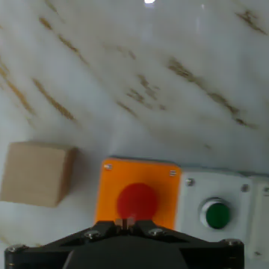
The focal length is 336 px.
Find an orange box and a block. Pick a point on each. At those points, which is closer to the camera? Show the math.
Orange box: at (138, 201), depth ≈ 30.9 cm
Block: at (36, 174), depth ≈ 34.0 cm
Comparison: 30.9 < 34.0
Closer to the camera: orange box
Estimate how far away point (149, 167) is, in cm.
33.3
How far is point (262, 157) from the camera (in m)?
0.393
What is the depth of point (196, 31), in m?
0.392
